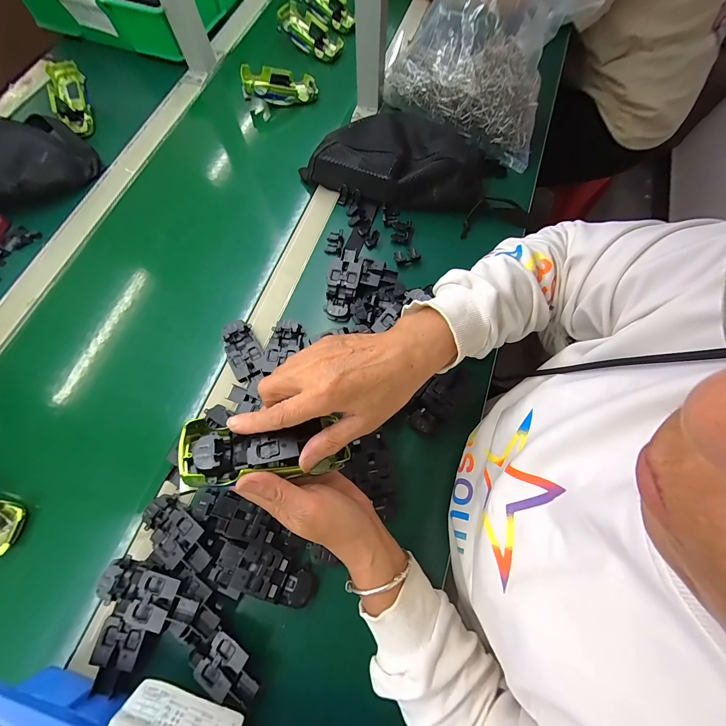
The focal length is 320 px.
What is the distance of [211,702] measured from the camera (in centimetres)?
29.5

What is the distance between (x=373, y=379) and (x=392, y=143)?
412mm

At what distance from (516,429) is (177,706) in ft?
1.29

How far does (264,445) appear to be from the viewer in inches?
9.75

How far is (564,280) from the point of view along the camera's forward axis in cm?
29.1

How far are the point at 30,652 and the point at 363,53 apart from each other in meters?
0.89

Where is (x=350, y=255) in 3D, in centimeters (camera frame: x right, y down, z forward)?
(-1.8, -15.1, 44.6)

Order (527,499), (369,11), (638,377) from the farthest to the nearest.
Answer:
(369,11) > (527,499) > (638,377)

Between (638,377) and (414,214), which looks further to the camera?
(414,214)

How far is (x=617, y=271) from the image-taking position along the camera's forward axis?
249 millimetres

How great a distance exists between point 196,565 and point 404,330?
0.32 meters

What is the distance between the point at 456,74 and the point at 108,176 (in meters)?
0.60

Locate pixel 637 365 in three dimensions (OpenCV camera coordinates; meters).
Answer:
(0.192, 0.002, 0.221)

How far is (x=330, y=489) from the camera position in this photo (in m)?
0.26

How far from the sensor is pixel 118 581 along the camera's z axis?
311mm

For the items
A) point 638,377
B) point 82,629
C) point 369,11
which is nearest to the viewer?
point 638,377

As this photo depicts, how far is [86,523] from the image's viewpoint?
1.241 feet

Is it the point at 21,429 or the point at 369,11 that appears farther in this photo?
the point at 369,11

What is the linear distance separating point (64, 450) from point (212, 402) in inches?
8.19

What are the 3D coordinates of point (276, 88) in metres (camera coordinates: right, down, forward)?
(-0.157, -0.496, 0.573)

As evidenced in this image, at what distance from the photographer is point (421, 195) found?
0.47 m

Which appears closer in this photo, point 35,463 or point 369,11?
point 35,463

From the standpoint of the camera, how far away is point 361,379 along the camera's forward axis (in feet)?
0.77
